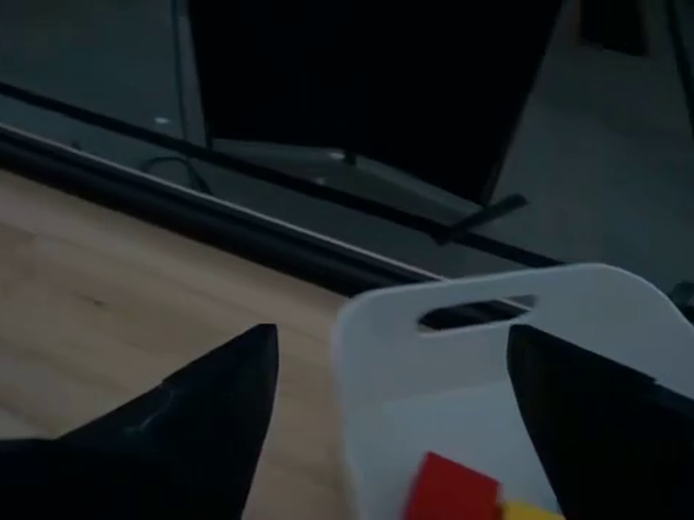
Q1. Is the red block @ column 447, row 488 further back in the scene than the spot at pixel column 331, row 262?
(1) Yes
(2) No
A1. 2

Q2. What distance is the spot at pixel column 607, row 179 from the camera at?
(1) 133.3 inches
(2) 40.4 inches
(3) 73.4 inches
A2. 3

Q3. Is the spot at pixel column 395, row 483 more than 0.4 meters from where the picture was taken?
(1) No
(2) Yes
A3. 1

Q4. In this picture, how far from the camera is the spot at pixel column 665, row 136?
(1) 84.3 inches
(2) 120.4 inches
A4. 1

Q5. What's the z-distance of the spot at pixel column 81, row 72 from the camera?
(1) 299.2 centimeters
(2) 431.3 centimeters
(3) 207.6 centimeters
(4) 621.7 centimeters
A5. 3

